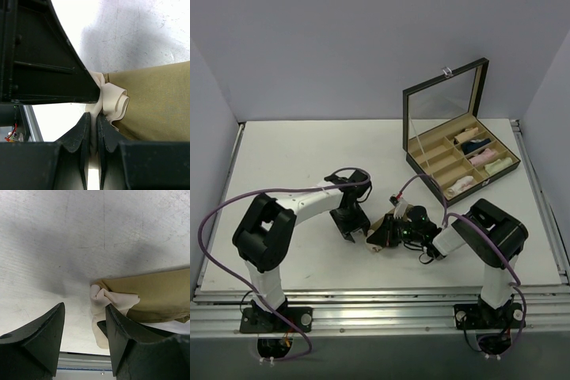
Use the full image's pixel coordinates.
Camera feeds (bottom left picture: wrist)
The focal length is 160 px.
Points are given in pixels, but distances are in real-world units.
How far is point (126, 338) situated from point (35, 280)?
3.99 inches

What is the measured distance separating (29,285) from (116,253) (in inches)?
3.29

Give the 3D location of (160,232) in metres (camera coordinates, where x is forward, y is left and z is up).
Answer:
(0.115, -0.048, 0.039)

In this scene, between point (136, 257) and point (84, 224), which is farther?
point (136, 257)

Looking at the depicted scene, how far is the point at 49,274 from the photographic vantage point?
0.438 feet

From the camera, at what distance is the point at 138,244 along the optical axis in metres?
0.121

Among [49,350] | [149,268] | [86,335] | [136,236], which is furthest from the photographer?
[86,335]

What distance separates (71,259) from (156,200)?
0.234 feet

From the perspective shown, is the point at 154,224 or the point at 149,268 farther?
the point at 149,268

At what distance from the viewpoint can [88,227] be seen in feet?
0.346

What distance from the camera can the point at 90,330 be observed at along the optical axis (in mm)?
223

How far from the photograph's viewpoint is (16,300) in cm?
15.5

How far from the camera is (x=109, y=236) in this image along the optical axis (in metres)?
0.113

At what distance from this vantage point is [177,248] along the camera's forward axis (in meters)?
0.128

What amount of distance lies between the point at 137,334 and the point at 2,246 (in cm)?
10.6

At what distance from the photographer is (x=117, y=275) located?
0.144 metres

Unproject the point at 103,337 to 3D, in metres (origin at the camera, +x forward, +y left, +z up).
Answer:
(0.175, -0.010, -0.059)

